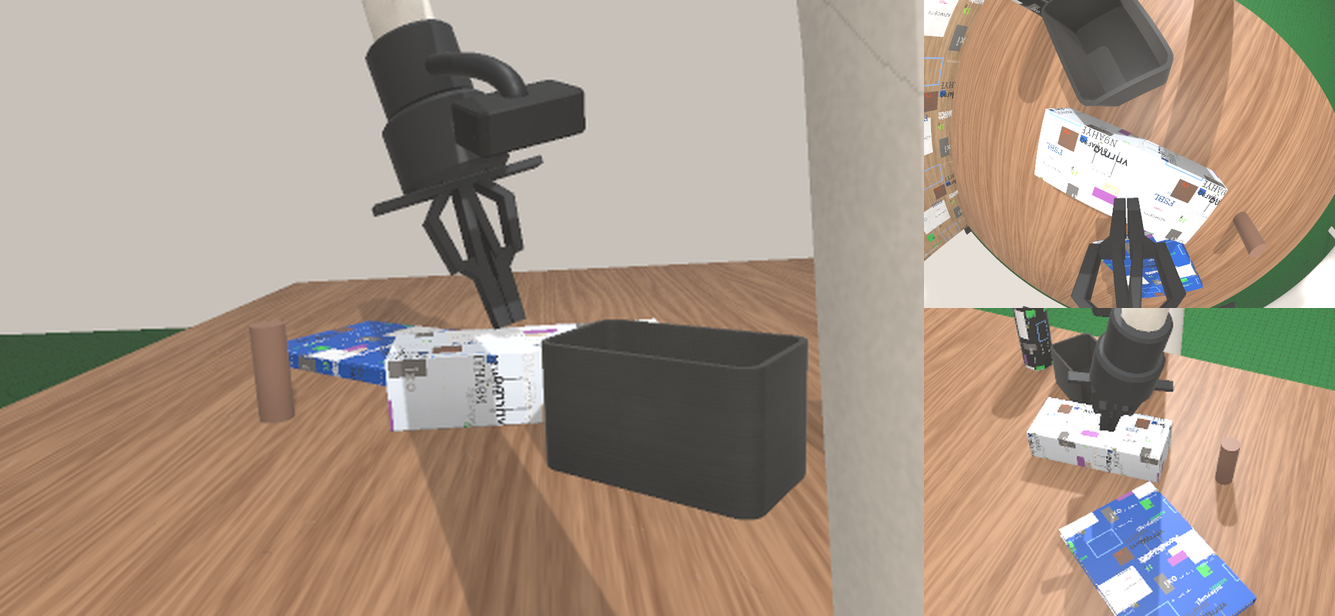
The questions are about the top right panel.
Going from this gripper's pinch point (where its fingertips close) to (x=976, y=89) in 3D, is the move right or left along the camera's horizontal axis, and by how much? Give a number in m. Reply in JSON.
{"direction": "left", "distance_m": 0.312}

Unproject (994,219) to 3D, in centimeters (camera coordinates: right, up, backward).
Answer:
(-37.5, -18.3, -30.7)

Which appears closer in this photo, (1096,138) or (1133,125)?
(1096,138)

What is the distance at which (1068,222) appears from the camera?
0.23 meters

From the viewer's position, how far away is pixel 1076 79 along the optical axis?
10.5 centimetres

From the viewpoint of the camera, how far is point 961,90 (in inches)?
8.45

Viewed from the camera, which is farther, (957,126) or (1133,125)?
(957,126)

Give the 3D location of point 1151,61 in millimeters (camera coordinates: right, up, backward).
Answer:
(23, 96, -146)

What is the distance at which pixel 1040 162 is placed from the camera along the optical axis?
15.2 cm

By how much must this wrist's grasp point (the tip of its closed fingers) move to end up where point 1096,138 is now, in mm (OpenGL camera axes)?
(-25, 56, 3)

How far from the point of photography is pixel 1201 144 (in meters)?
0.16

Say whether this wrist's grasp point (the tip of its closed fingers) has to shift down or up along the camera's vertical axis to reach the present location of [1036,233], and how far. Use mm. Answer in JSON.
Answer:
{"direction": "down", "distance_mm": 125}

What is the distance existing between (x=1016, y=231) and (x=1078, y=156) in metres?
0.33

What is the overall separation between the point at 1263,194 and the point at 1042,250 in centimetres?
44.2

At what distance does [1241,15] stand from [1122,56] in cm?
16.3

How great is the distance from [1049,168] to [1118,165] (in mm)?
76

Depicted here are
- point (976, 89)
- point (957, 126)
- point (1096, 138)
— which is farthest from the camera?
point (957, 126)

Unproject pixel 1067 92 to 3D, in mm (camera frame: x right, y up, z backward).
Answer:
(-74, 74, -174)

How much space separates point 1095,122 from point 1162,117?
0.07 meters

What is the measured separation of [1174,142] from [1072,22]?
0.18 meters

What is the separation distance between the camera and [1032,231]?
0.27 m

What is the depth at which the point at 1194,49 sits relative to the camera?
0.445ft

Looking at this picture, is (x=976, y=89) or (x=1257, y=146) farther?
(x=976, y=89)

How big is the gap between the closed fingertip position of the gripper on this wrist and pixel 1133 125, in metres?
0.08

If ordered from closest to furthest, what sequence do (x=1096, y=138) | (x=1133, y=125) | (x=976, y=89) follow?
(x=1096, y=138) < (x=1133, y=125) < (x=976, y=89)

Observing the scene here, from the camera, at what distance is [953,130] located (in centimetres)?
25.8

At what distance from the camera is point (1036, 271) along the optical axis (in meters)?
0.34
